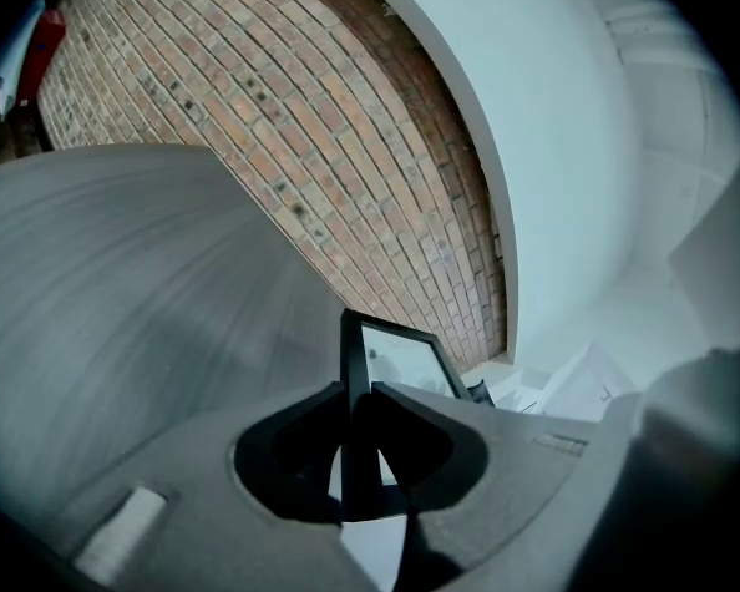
The straight-line distance between the brick wall near 340,138 and the spot at 334,254 is 15 inches.
The estimated depth of the spot at 323,218 from the camera is 22 inches.
In this photo, of the brick wall near 340,138 and the spot at 334,254, the more distant one is the spot at 334,254.
The image puts the spot at 366,337 at a depth of 6 inches.
The straight-line distance between the spot at 312,131 and the spot at 323,218 is 11 inches.
Between the spot at 312,131 and the spot at 449,212, the one that comes first in depth is the spot at 312,131.
The spot at 265,259 is farther from the camera than the spot at 207,299 by 7 inches.
